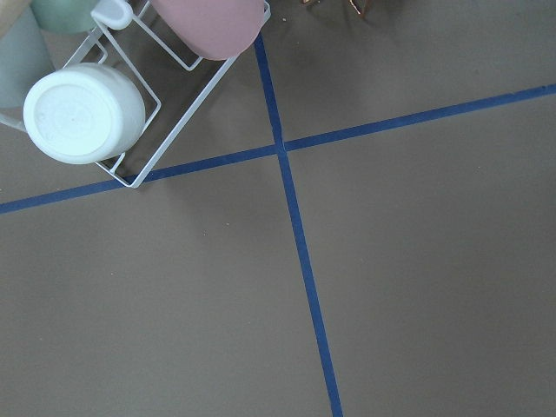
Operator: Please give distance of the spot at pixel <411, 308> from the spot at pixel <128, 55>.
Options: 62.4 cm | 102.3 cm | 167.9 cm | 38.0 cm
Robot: 38.0 cm
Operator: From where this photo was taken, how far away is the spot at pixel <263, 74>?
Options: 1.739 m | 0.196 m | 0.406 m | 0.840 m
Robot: 0.406 m
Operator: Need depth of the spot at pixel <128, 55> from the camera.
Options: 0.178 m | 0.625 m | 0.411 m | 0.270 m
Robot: 0.411 m
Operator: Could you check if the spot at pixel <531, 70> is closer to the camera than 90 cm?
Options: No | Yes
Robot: Yes
